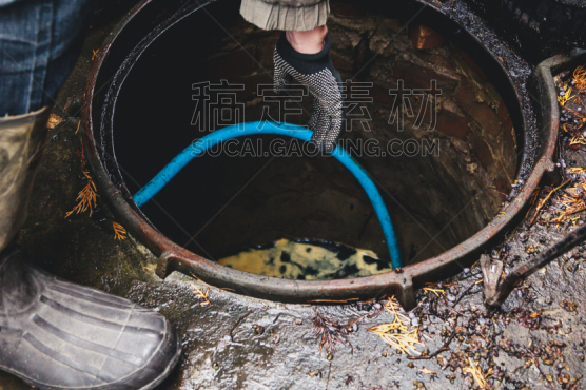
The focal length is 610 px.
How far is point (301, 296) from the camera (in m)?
0.722
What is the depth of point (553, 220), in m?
0.767
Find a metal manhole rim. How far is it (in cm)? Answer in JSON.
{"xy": [326, 288], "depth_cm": 71.8}
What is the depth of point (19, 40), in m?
0.557
